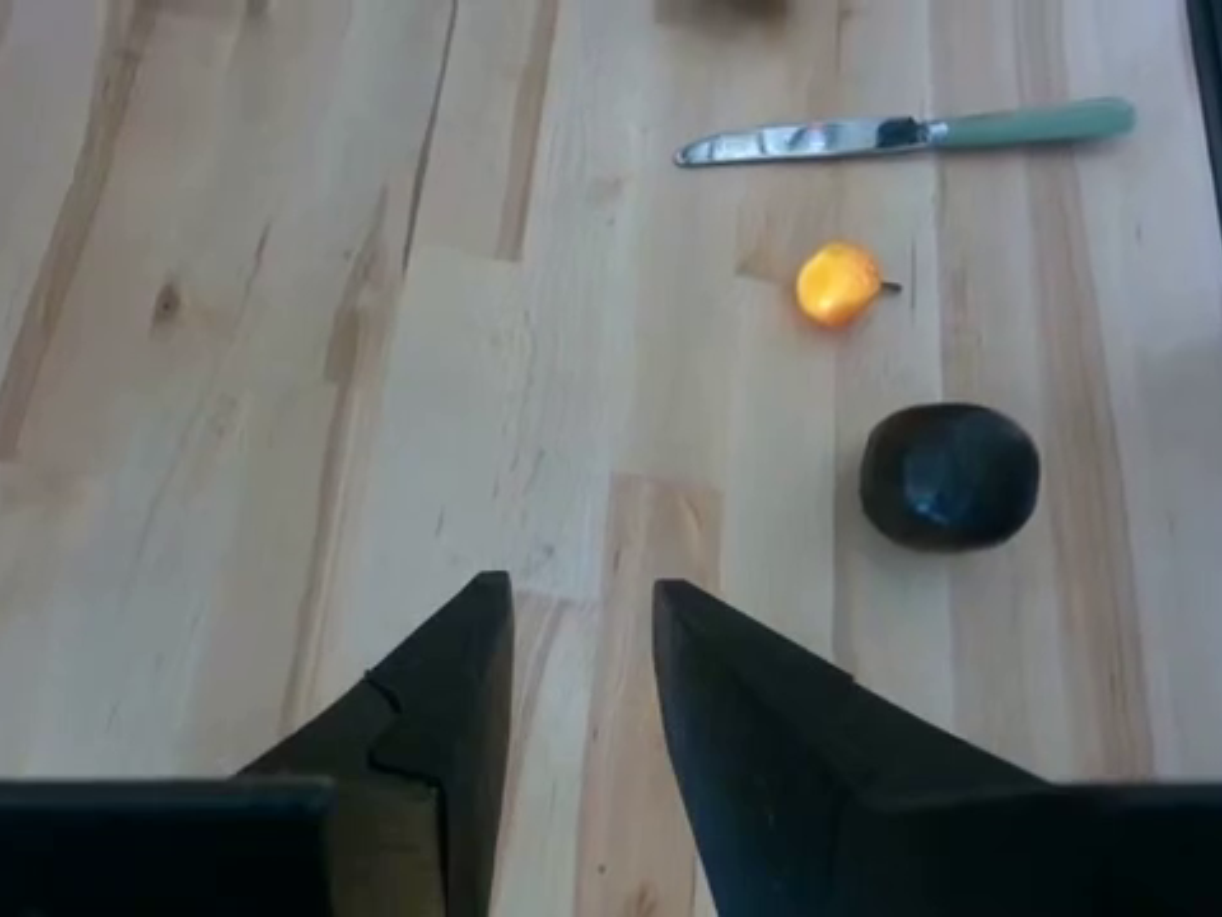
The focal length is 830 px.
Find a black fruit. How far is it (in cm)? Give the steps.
Pixel: (948, 477)
Edge pixels: (949, 403), (949, 551)
Size in pixels = 551 − 403 = 148 px
Physical size ≈ 5.0 cm
Distance from the camera = focal length × physical size ÷ size in pixels = 830 × 5.0 ÷ 148 = 28.0 cm
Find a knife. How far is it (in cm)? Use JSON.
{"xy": [897, 133], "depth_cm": 36.3}
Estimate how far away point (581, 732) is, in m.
0.278
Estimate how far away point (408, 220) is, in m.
0.326
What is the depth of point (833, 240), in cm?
34.8
